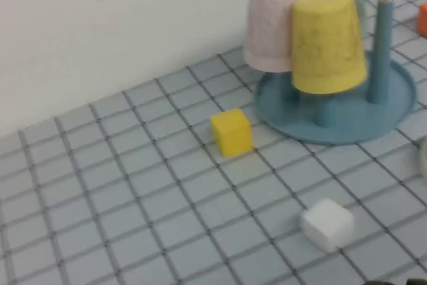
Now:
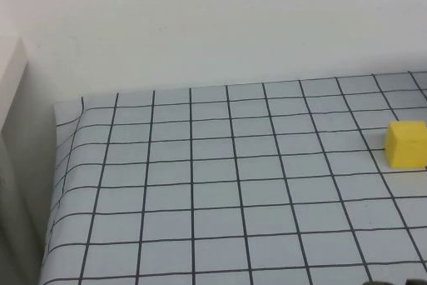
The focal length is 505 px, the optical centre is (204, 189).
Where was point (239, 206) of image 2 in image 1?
[102, 243]
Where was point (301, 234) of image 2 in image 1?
[166, 252]
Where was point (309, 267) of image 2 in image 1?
[183, 283]
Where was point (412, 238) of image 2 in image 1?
[258, 222]
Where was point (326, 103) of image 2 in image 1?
[154, 108]
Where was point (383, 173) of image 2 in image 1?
[220, 165]
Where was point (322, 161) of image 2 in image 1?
[165, 170]
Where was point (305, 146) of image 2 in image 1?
[146, 159]
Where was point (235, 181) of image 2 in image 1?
[91, 218]
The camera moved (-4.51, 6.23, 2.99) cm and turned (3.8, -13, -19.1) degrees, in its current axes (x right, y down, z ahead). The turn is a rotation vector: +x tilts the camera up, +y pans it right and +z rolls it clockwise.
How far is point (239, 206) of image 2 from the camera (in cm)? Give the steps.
Match in image 1: (102, 243)
Lens distortion: small
With the camera's turn undone = (102, 243) rotated by (-3.8, 13, 19.1) degrees = (198, 258)
Disparity in y = 258 - 206 = 52 px
Pixels from centre = 258 - 189 = 69 px
Depth = (focal length * move down - pixels from centre * move ahead) / disparity = (505 * 6.23 - 69 * 2.99) / 52 = (3146.15 - 206.31) / 52 = 2939.84 / 52 = 56.5 cm
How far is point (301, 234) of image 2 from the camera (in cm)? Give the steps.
Match in image 1: (166, 252)
Lens distortion: small
With the camera's turn undone = (166, 252) rotated by (-3.8, 13, 19.1) degrees = (255, 289)
Disparity in y = 289 - 234 = 55 px
Pixels from centre = 289 - 189 = 100 px
Depth = (focal length * move down - pixels from centre * move ahead) / disparity = (505 * 6.23 - 100 * 2.99) / 55 = (3146.15 - 299) / 55 = 2847.15 / 55 = 51.8 cm
